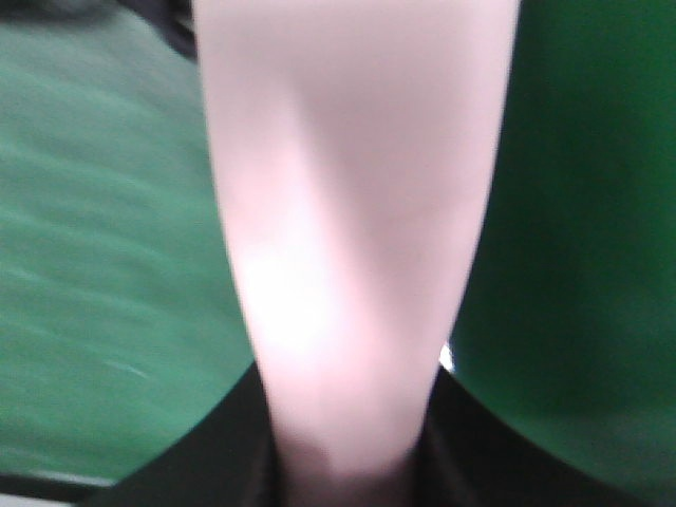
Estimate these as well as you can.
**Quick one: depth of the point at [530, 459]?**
72 mm

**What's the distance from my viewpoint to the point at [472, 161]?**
75 mm

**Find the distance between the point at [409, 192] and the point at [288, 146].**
18 mm

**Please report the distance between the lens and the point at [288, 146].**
72 mm

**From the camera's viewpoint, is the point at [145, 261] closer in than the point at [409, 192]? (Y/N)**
N

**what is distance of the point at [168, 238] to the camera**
171 mm

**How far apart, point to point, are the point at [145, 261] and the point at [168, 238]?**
12 mm

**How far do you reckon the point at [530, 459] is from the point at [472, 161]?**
42 mm

